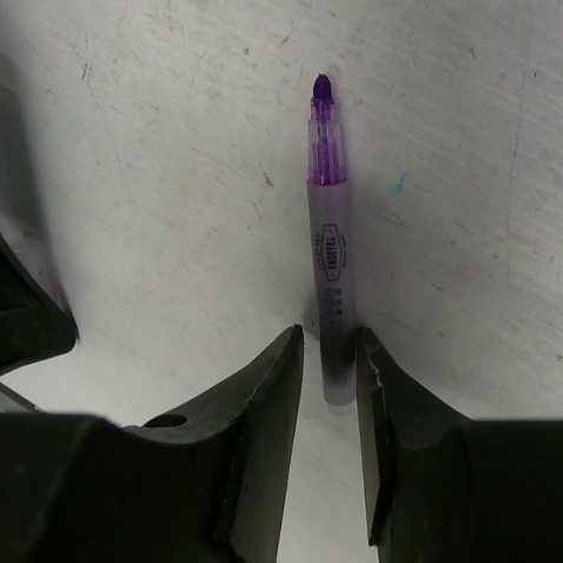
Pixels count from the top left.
i need the depth for the purple pen at (329, 188)
~0.121 m.

How much jaw opening does the purple pen at (329, 188) require?
~0.011 m.

